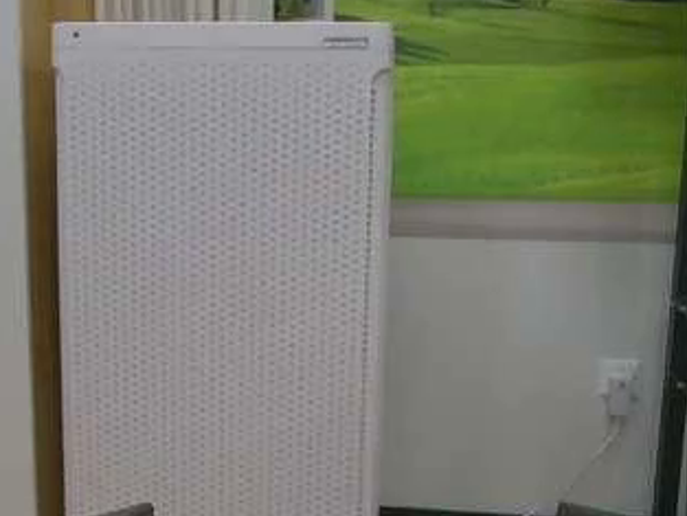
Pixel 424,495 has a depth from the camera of 1.98 m.
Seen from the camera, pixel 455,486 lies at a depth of 1.97 m.
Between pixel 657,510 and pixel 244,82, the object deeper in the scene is pixel 657,510.
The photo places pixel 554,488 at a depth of 1.95 m.
